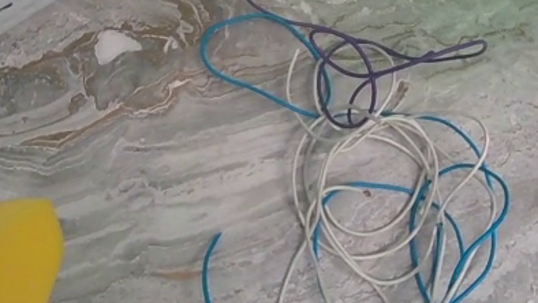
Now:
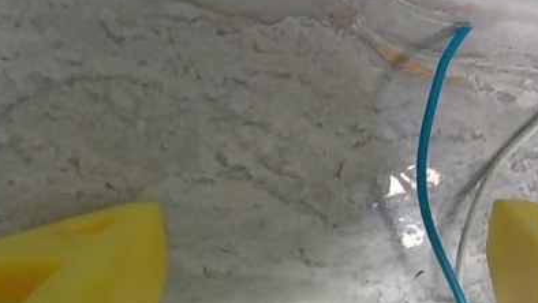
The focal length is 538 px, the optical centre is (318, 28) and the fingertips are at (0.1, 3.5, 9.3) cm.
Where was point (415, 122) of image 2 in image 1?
[199, 300]
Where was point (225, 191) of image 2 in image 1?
out of view
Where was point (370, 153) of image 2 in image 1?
out of view
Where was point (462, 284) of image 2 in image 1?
out of view
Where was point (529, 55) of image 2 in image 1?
[247, 237]
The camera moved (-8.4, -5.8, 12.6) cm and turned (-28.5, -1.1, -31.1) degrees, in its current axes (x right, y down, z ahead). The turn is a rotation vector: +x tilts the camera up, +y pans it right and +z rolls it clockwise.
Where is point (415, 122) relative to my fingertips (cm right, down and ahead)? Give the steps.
In image 1: (199, 300)
Lens distortion: small
With the camera's turn undone = (199, 300) rotated by (28.5, 1.1, 31.1) degrees = (174, -63)
Parallax in x = 174 − 415 = -241 px
Pixels from centre = 174 − 318 = -144 px
Depth = (focal length × move right − pixels from centre × move ahead) ÷ parallax = (538 × (-8.4) − (-144) × 12.6) ÷ (-241) = (-4519.2 − (-1814.4)) ÷ (-241) = -2704.8 ÷ (-241) = 11.2 cm
Right of the camera = (x − centre x) × depth ÷ focal length = (415 − 318) × 11.2 ÷ 538 = 2.0 cm
Down from the camera = (y − centre y) × depth ÷ focal length = (122 − 28) × 11.2 ÷ 538 = 2.0 cm
From the fingertips = (right, down, depth) − fingertips = (2.0, 2.0, 11.2) − (0.1, 3.5, 9.3) = (1.9, -1.5, 1.9) cm
Between the fingers? no
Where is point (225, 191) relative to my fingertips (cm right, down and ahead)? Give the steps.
In image 1: out of view, so can't triangulate
Depth ≈ 9.7 cm
Right of the camera = (x − centre x) × depth ÷ focal length = (225 − 318) × 9.7 ÷ 538 = -1.7 cm
Down from the camera = (y − centre y) × depth ÷ focal length = (191 − 28) × 9.7 ÷ 538 = 2.9 cm
From the fingertips = (right, down, depth) − fingertips = (-1.7, 2.9, 9.7) − (0.1, 3.5, 9.3) = (-1.8, -0.6, 0.4) cm
Between the fingers? maybe
